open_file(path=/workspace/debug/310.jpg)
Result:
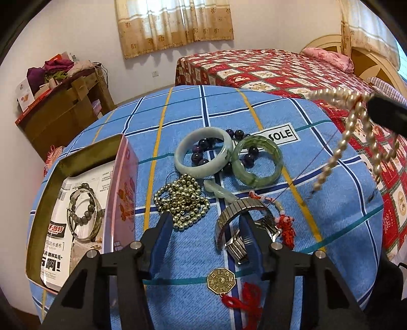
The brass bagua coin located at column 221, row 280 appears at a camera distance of 10.4 centimeters.
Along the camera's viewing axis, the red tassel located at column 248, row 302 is 8.6 centimeters out.
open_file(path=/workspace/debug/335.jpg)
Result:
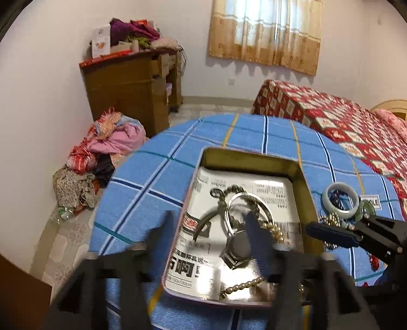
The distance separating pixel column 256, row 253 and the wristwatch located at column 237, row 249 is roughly 8.8 centimeters.
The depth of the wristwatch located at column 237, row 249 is 15.8 centimeters.
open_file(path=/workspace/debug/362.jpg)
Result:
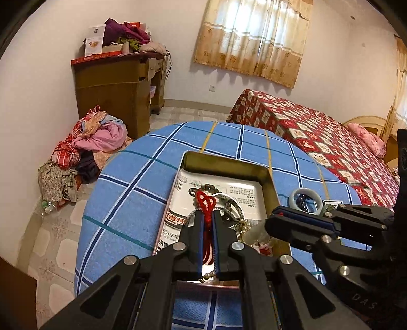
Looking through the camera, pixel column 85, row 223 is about 16.2 centimeters away.
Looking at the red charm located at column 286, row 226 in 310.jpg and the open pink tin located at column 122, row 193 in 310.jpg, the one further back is the open pink tin.
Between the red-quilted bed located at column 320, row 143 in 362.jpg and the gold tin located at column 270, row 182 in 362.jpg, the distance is 53.6 centimeters.
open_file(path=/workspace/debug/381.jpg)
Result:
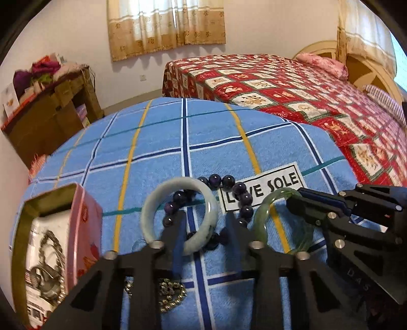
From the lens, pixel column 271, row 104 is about 31.0 centimeters away.
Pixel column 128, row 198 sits 16.0 centimeters from the camera.
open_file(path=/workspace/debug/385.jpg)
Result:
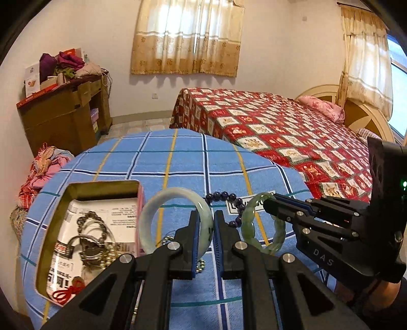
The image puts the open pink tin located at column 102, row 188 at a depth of 21.9 centimeters.
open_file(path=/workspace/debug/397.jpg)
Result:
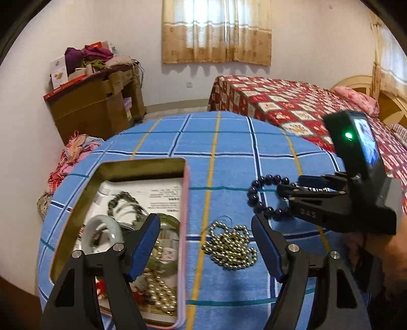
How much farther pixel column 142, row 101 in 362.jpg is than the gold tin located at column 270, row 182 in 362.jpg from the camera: 88.6 centimeters.
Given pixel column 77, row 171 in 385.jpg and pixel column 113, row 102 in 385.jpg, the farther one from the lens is pixel column 113, row 102 in 385.jpg.
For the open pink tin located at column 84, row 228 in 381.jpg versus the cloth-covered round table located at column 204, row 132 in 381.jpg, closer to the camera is the open pink tin.
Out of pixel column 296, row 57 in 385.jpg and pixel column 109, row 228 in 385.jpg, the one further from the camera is pixel column 296, row 57 in 385.jpg.
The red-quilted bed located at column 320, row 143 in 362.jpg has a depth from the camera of 56.3 centimeters.
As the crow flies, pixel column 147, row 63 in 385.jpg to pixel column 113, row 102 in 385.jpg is 70.7 centimeters.
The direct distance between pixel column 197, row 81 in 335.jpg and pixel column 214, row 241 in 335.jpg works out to 221.1 centimeters.
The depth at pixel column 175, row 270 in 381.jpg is 6.6 centimeters.
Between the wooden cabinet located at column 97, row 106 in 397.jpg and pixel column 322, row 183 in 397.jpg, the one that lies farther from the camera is the wooden cabinet located at column 97, row 106 in 397.jpg.
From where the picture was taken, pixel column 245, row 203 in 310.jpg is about 11.5 centimeters away.
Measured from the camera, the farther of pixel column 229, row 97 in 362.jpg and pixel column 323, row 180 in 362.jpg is pixel column 229, row 97 in 362.jpg.
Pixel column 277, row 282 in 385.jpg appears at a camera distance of 5.8 centimeters.
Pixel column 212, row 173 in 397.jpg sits 24.9 centimeters from the camera.
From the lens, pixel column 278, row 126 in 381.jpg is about 19.3 centimeters away.
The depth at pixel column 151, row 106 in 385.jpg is 199.6 centimeters.
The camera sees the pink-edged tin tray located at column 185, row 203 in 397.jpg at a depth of 16.0 centimeters.
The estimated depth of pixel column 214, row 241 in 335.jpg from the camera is 17.2 centimeters.
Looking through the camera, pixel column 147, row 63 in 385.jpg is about 151.6 centimeters away.
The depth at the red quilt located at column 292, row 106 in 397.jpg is 51.8 centimeters.
